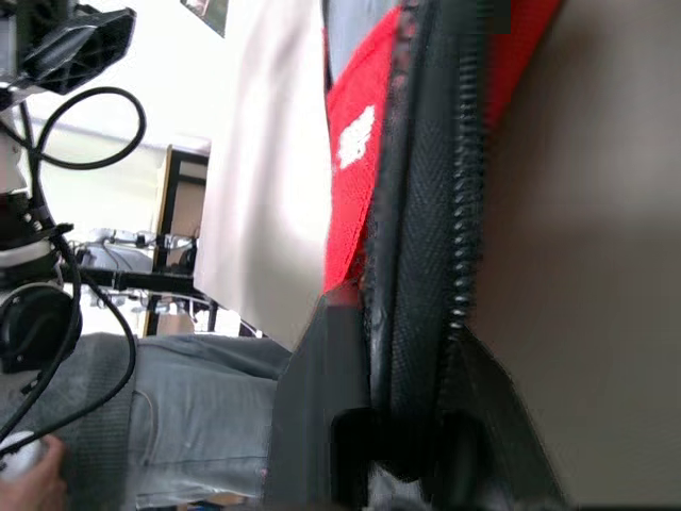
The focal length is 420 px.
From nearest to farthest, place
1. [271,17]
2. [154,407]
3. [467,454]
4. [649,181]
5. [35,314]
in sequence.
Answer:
[467,454], [649,181], [35,314], [271,17], [154,407]

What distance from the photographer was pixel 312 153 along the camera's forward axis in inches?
10.67

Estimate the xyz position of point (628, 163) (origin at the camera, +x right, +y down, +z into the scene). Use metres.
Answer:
(0.060, -0.019, 0.085)

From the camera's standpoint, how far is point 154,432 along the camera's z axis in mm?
677

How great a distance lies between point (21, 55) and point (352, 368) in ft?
0.766

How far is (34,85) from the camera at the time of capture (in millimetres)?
209

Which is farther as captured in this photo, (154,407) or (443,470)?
(154,407)

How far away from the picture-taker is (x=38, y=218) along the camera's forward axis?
0.948 ft

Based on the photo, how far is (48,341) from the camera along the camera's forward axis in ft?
0.886

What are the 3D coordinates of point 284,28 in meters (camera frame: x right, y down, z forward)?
(-0.042, -0.188, 0.346)

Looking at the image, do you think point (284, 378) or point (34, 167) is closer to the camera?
point (284, 378)

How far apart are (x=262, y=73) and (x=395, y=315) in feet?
1.256

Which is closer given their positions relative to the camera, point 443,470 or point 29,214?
point 443,470

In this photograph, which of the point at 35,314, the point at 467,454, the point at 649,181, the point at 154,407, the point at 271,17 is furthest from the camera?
the point at 154,407

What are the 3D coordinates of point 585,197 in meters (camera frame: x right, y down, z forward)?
(0.053, -0.012, 0.089)

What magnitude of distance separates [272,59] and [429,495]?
0.373m

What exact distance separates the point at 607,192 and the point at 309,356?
0.070 m

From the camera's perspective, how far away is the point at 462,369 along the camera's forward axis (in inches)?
2.43

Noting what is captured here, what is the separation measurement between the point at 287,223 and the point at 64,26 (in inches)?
6.39

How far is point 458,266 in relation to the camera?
2.39 inches

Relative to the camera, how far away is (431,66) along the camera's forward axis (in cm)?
6.6

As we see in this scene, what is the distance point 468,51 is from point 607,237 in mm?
49

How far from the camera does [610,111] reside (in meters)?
0.088
